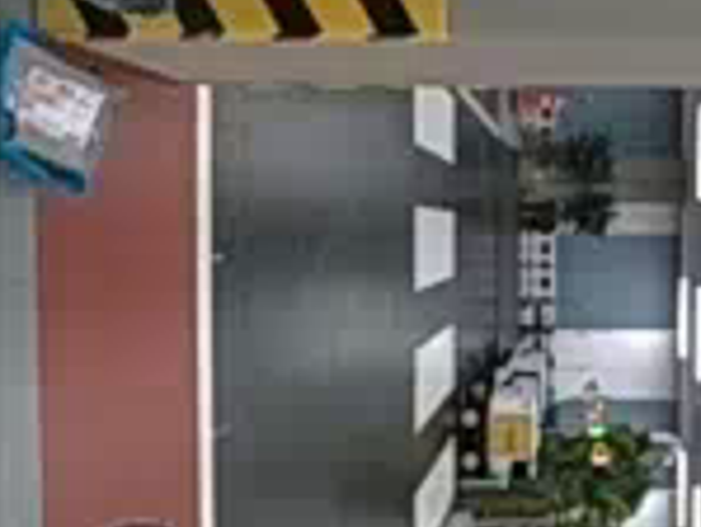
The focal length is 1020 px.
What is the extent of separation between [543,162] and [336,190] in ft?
28.059

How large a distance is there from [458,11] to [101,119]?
2.306 ft

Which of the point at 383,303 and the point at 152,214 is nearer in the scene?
the point at 152,214

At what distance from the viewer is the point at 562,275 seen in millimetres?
12738

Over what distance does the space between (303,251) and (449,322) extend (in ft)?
13.935

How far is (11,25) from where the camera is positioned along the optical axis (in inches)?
78.03

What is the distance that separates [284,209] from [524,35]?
2.027 meters

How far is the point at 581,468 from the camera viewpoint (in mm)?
9131

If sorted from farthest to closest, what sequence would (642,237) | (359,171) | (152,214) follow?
(642,237) > (359,171) > (152,214)

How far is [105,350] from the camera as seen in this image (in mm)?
2530

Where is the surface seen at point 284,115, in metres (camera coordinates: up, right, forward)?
(0.551, -0.223, 3.936)

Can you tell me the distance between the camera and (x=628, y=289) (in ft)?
41.128

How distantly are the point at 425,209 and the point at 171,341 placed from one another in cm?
428.9

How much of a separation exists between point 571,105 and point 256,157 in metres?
9.742

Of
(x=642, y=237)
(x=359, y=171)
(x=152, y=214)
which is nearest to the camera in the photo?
(x=152, y=214)

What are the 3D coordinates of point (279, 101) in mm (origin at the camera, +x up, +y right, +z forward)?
(589, -234, 3845)

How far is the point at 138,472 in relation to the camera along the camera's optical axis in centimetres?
272.2

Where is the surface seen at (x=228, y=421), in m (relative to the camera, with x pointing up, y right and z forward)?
(-0.496, -0.362, 3.356)

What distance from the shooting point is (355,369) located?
5.018 metres

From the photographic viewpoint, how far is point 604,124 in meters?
12.576

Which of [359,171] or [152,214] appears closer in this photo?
[152,214]

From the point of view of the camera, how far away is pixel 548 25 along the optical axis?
76.67 inches
